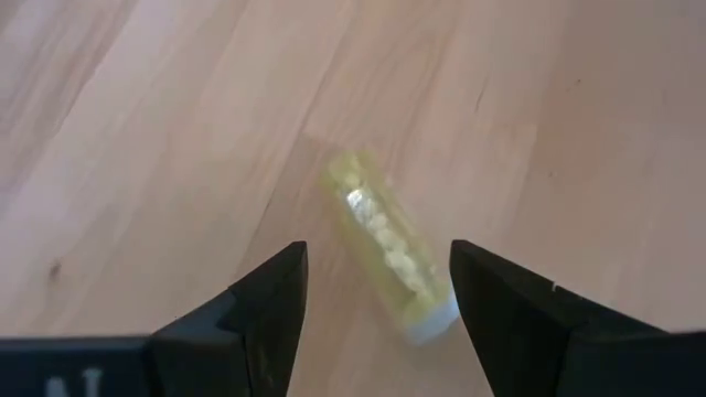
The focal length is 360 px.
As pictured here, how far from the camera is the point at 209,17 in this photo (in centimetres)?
16.2

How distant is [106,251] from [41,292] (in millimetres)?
27

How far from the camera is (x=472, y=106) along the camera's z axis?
0.154 metres

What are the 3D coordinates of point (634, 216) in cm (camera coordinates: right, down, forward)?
(11.6, 0.7, 14.5)

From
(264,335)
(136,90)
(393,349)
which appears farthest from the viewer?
(136,90)

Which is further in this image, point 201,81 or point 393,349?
point 201,81

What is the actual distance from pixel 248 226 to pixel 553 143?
13.1 centimetres

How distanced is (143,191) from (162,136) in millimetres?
24

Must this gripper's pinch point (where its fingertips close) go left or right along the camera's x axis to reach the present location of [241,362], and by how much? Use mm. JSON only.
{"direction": "left", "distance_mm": 28}

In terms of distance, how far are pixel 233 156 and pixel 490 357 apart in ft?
0.384

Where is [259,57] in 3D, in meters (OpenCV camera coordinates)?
(-0.041, -0.063, 0.158)

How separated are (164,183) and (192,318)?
0.324ft

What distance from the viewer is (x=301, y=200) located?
143 millimetres

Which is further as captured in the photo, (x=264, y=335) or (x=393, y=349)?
(x=393, y=349)

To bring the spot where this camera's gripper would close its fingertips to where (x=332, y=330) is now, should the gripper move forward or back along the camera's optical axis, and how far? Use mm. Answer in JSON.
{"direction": "forward", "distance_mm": 23}

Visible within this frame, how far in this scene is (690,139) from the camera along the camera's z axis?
6.03 inches

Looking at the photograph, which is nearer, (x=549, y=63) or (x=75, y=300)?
(x=75, y=300)

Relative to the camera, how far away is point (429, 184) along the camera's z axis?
0.479 feet

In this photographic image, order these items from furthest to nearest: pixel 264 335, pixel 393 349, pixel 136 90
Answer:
pixel 136 90
pixel 393 349
pixel 264 335

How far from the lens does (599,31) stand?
0.165 m

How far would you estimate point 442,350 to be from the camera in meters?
0.132

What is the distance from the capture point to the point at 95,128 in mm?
149

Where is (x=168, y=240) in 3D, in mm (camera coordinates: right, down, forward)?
(-72, 16, 139)

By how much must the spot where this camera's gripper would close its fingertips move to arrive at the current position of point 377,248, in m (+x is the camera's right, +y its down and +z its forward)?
(-0.001, 0.000, 0.022)

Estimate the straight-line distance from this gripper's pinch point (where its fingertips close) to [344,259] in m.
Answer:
0.033

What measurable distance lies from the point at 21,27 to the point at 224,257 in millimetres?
142

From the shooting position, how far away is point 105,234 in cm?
13.9
